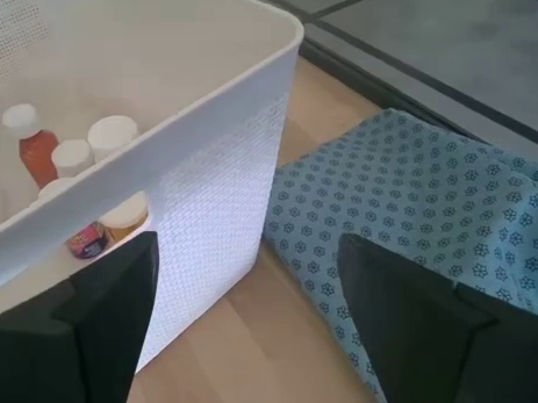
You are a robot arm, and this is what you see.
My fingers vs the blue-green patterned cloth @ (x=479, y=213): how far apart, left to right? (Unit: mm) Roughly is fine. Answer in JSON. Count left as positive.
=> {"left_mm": -189}
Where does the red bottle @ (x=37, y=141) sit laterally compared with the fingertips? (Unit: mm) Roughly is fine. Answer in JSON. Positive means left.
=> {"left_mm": 176}
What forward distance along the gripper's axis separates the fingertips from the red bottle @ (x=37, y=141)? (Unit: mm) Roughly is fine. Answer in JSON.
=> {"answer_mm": 247}
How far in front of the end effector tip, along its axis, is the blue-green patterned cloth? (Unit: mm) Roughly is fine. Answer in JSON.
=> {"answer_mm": 165}
